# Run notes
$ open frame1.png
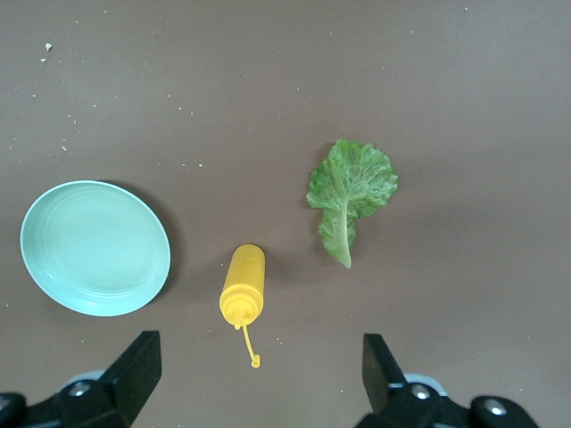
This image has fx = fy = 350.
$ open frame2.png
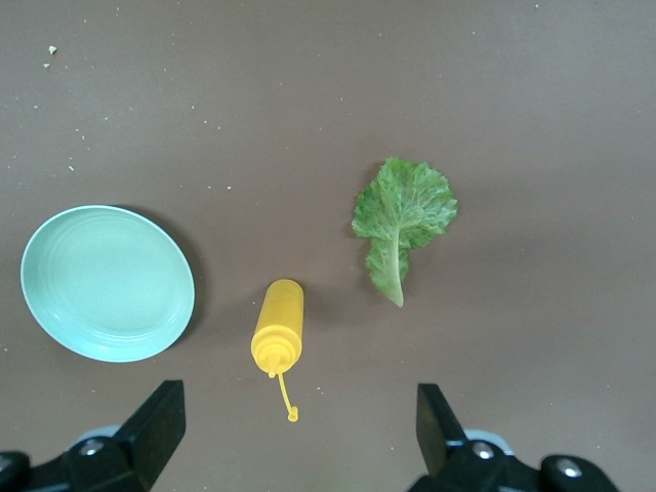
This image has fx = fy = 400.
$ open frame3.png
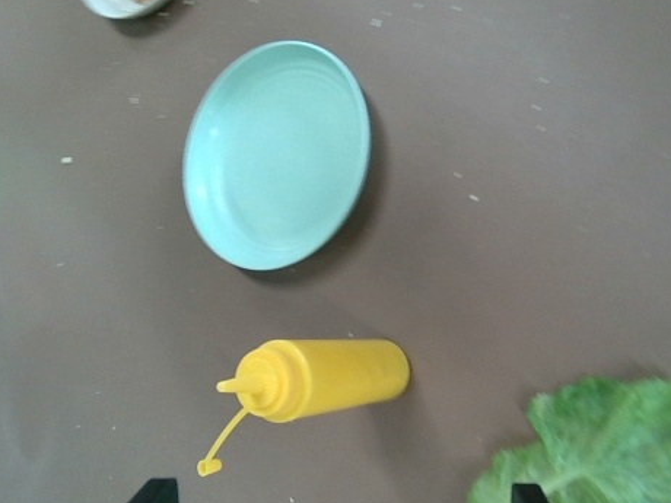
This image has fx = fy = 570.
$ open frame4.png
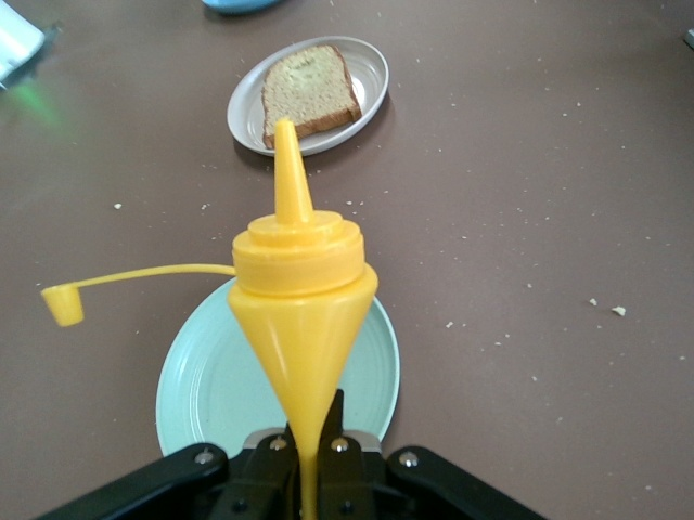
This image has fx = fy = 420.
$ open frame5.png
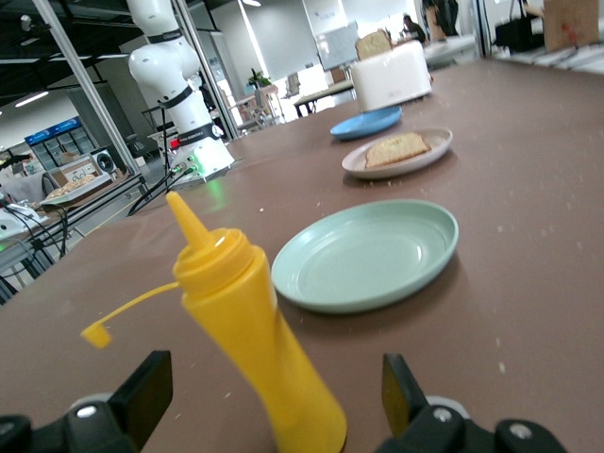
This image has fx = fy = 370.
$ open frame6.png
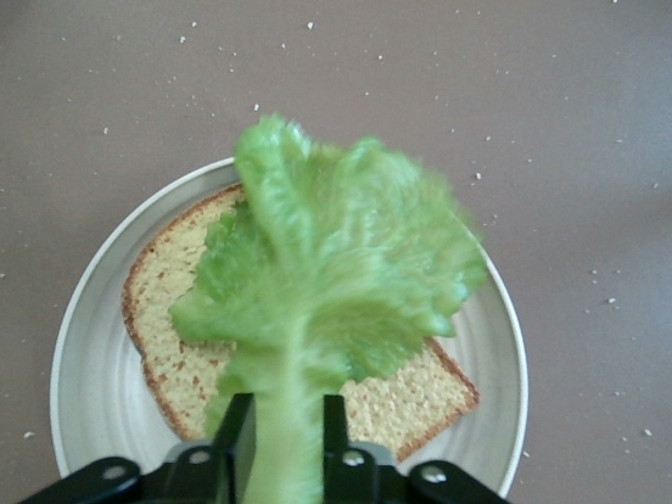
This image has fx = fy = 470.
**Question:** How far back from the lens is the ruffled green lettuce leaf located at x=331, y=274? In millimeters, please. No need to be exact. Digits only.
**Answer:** 178

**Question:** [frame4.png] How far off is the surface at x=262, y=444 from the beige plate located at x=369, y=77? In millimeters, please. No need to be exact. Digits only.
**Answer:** 456

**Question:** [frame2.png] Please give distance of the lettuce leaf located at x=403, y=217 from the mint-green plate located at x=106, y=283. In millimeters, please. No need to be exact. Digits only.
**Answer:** 370

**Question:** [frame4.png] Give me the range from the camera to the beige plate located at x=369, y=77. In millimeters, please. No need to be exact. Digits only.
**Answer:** 485

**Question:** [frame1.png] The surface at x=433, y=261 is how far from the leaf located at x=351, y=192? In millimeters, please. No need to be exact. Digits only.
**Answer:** 177

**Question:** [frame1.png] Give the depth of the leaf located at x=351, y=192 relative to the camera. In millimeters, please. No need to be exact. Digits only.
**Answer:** 467

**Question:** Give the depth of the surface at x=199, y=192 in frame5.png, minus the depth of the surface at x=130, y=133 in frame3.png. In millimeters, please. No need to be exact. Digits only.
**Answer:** 357

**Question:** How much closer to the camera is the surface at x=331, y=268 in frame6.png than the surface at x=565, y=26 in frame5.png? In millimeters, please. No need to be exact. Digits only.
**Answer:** 884

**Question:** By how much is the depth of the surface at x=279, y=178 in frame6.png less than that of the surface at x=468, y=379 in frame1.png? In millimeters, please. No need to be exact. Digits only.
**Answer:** 398

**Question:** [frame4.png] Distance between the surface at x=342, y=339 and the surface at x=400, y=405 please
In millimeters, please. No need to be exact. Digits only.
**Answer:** 208

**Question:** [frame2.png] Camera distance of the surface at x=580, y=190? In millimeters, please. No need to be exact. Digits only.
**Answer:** 483

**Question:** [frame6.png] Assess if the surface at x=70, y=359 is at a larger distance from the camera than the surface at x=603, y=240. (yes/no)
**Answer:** No

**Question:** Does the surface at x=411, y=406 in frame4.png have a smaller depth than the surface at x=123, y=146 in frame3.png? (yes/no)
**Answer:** Yes

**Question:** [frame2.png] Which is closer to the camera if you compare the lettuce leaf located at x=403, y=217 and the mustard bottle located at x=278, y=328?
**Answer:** mustard bottle

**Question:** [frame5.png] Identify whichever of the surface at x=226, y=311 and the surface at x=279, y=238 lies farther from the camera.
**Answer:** surface at x=279, y=238

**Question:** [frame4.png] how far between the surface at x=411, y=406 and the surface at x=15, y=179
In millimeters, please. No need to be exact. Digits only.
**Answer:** 638

